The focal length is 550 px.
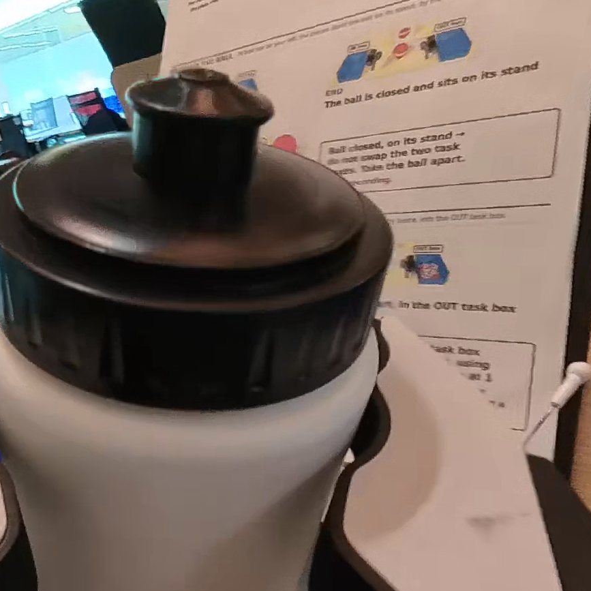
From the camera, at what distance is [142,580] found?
89 millimetres

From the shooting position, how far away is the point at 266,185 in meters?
0.090

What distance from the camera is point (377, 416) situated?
9.9 centimetres

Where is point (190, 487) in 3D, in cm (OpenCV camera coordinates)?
(-1.7, 2.9, 8.0)

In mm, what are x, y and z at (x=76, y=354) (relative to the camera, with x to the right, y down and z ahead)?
(-32, 8, 72)

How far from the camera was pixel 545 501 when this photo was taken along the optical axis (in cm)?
8.5

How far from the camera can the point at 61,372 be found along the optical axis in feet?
0.244

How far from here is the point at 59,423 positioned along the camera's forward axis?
7.5 centimetres

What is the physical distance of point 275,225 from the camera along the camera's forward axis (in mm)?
80

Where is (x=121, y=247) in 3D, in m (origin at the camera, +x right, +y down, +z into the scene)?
(-0.024, -0.006, 0.070)

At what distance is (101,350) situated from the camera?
0.071 meters

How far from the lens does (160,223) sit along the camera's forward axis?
0.074 meters
